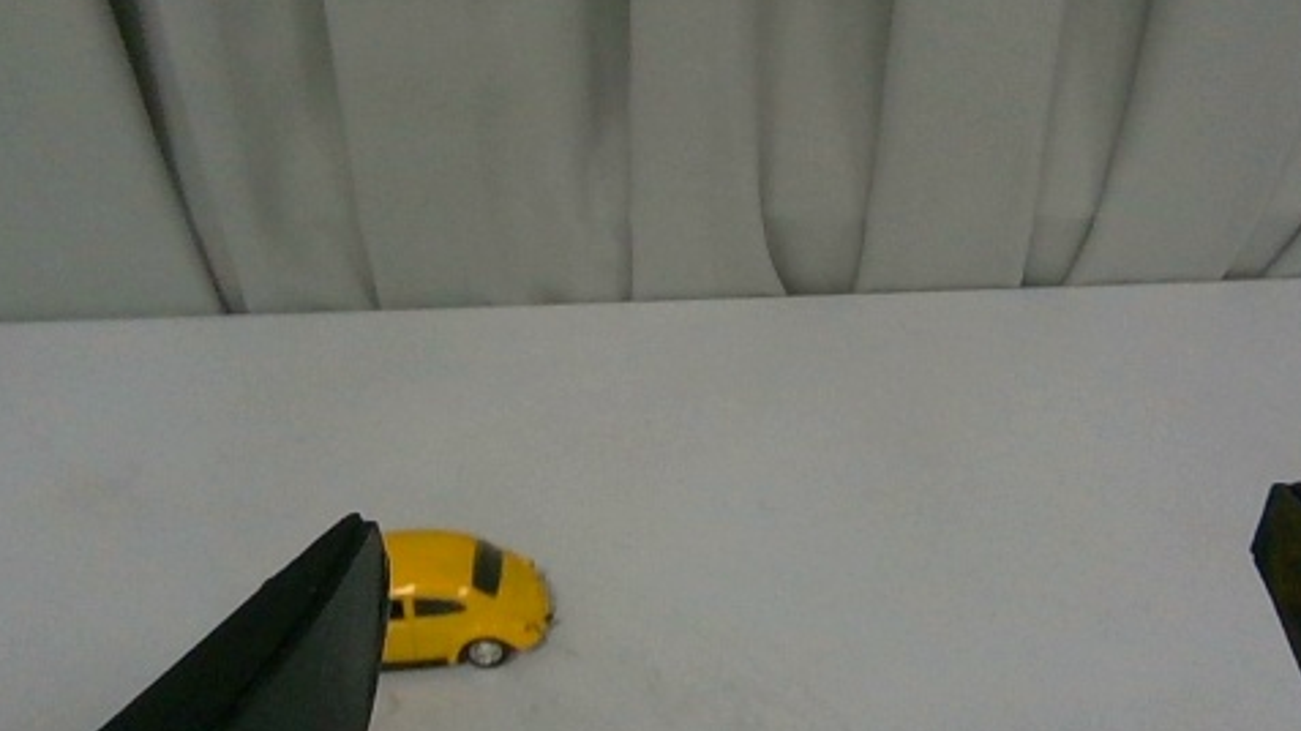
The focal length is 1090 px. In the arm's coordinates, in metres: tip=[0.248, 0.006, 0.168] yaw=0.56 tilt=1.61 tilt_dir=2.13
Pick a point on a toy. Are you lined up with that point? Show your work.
Toy: pixel (467, 598)
Where the gripper would land if lowered straight down: below the image
Offset right in the image: about -0.088 m
Offset up in the image: about 0.202 m
Image right, in the arm's axes = (cos(yaw), sin(yaw)) = (cos(0.56), sin(0.56)) = (0.847, 0.531)
Image up, in the arm's axes = (-sin(yaw), cos(yaw)) = (-0.531, 0.847)
Move = offset right * image right + offset up * image up = -0.088 * (0.847, 0.531) + 0.202 * (-0.531, 0.847) = (-0.182, 0.124) m
Target = tip + move = (0.248, 0.006) + (-0.182, 0.124) = (0.066, 0.130) m
Distance to move = sqrt((-0.182)^2 + 0.124^2) = 0.220 m
Lined up (within 0.02 m)? 0.220 >= 0.02, so no
